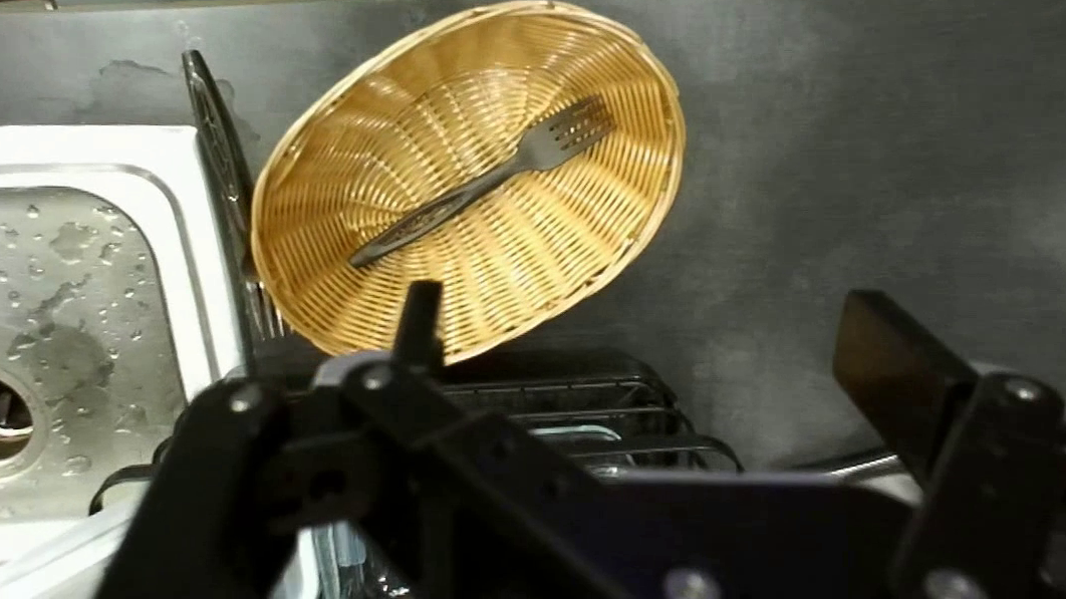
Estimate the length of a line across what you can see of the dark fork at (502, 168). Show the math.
Actual size ~ 15.5 cm
Opposite edges: (358, 249), (607, 111)
Size in pixels = sqrt((607 - 358)**2 + (249 - 111)**2) = 285 px
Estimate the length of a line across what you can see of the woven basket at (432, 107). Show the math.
Actual size ~ 22.4 cm
Opposite edges: (273, 304), (662, 64)
Size in pixels = sqrt((662 - 273)**2 + (304 - 64)**2) = 457 px
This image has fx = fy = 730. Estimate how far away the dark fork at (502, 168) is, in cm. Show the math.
Depth = focal length * actual size / size in pixels = 730 * 15.5 / 285 = 39.7 cm
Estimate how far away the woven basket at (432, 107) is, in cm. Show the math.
Depth = focal length * actual size / size in pixels = 730 * 22.4 / 457 = 35.8 cm
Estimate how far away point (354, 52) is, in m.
0.385
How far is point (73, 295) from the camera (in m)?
0.558
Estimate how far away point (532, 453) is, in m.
0.091
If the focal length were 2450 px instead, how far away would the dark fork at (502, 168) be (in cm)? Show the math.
Depth = focal length * actual size / size in pixels = 2450 * 15.5 / 285 = 133.2 cm
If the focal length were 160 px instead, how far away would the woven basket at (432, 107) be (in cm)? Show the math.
Depth = focal length * actual size / size in pixels = 160 * 22.4 / 457 = 7.8 cm
